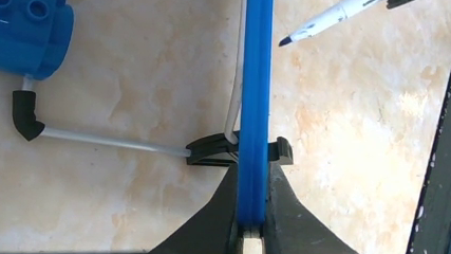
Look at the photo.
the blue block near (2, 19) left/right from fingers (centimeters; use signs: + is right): -11.3
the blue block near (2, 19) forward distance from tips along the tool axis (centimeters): 8.2
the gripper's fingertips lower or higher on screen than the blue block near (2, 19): lower
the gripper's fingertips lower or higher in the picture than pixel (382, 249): higher
